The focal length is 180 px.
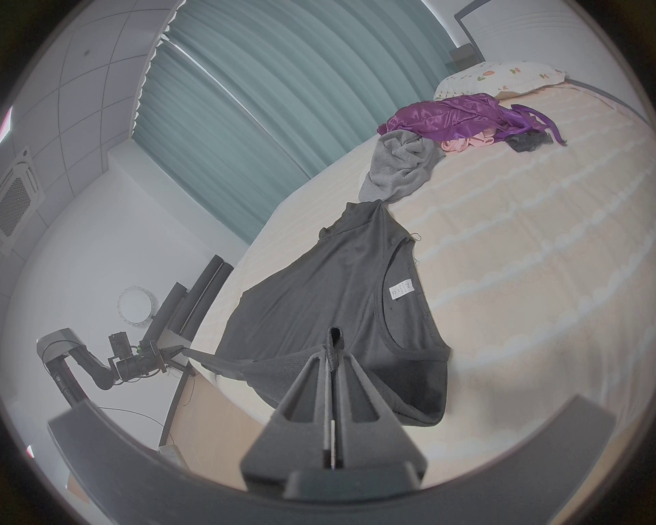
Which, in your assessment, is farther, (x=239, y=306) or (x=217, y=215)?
(x=217, y=215)

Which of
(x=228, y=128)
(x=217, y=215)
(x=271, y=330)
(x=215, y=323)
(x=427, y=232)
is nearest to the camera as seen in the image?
(x=427, y=232)

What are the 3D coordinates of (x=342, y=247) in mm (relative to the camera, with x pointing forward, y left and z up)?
(375, -32, 32)

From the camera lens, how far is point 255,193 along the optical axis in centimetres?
205.5

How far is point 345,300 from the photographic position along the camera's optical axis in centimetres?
27.9

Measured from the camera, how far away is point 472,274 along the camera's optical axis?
0.557 ft

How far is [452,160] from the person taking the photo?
0.316 metres

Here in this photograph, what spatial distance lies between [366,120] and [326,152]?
1.504 ft

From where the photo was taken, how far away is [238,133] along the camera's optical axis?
1.481 metres

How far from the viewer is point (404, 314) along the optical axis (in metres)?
0.200

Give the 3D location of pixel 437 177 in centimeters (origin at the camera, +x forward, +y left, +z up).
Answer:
(32.0, -23.4, 18.1)

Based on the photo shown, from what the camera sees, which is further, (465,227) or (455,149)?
(455,149)

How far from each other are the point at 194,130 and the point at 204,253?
1645 mm

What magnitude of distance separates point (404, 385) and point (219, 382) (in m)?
0.500

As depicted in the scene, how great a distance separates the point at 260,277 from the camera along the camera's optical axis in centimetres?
63.2

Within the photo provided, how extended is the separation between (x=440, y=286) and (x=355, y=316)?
0.397 ft

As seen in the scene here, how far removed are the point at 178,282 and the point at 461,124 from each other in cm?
281.9

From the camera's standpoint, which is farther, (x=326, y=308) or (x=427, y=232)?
(x=326, y=308)

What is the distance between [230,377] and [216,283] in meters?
2.259

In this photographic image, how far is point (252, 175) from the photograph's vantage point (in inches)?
72.82

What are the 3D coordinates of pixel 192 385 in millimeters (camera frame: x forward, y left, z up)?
(1612, 1726, -1562)

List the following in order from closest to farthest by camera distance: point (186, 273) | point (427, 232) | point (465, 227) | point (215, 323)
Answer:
point (465, 227) < point (427, 232) < point (215, 323) < point (186, 273)

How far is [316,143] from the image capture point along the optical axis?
4.730 ft
